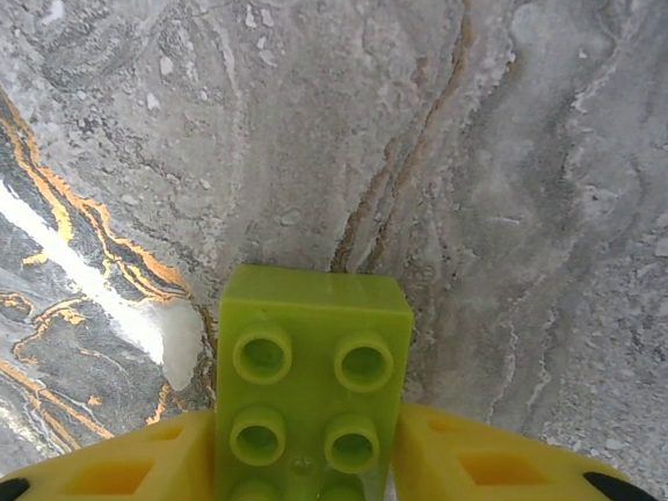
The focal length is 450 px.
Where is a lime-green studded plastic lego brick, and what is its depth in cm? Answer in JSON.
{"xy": [313, 347], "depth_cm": 7.1}
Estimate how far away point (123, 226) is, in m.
0.090
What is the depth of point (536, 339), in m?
0.094
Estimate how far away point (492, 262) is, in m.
0.089
